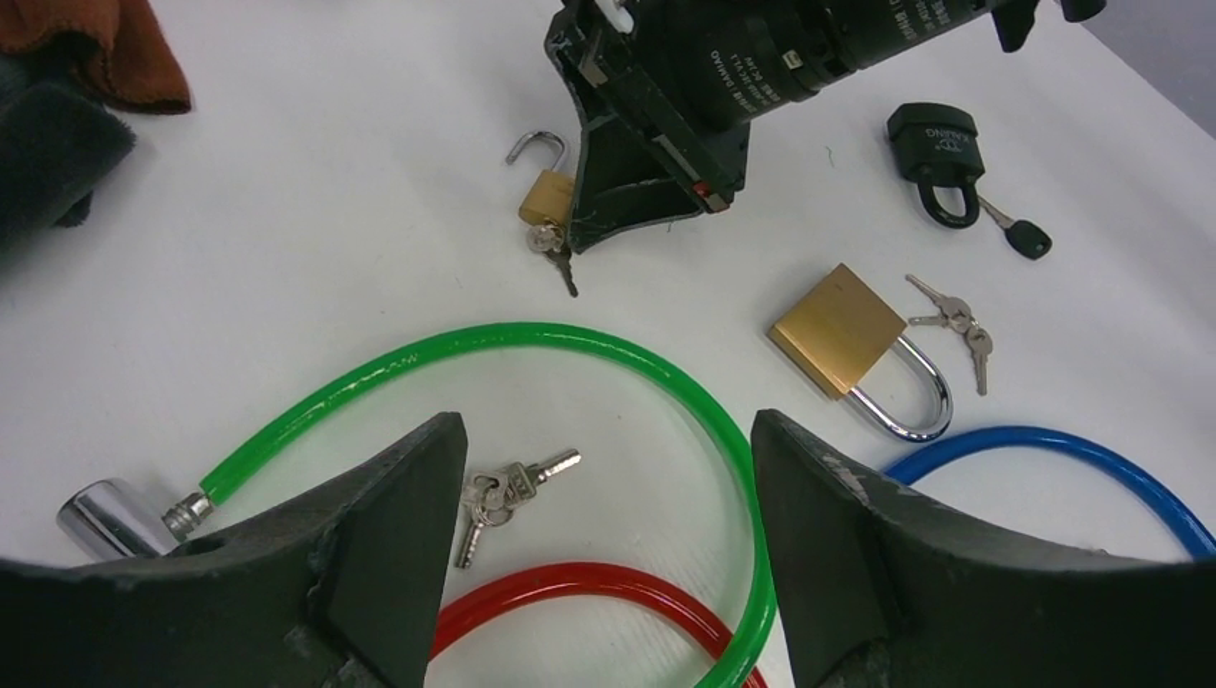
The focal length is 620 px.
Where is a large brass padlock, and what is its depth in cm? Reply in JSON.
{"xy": [838, 330], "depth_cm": 32.2}
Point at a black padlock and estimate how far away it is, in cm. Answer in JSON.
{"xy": [931, 129], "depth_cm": 40.1}
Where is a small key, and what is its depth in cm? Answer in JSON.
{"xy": [977, 336], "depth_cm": 36.1}
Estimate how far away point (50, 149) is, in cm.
24.9
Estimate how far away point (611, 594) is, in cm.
24.9
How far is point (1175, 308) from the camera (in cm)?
41.5
